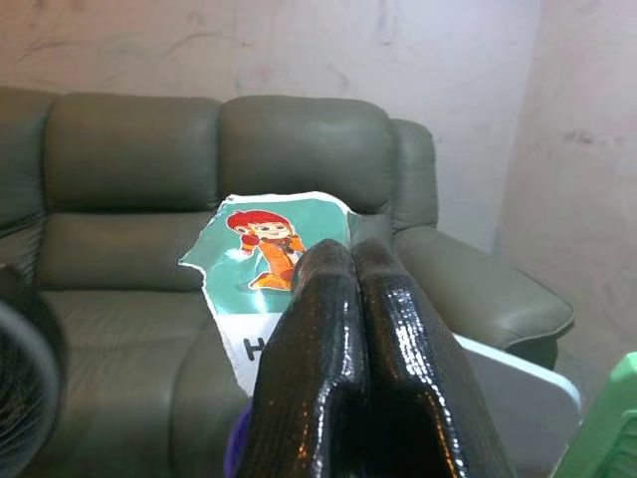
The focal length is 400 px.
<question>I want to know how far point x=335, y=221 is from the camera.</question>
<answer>Looks like 14.4 cm.</answer>
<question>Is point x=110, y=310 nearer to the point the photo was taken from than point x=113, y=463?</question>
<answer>No</answer>
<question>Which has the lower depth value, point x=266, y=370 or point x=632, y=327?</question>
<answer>The closer one is point x=266, y=370.</answer>
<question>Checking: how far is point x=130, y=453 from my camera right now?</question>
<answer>The camera is 78.4 cm from point x=130, y=453.</answer>
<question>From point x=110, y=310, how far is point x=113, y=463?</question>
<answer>Roughly 36.6 cm in a straight line.</answer>
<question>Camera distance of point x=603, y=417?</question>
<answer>66.6 cm, roughly.</answer>
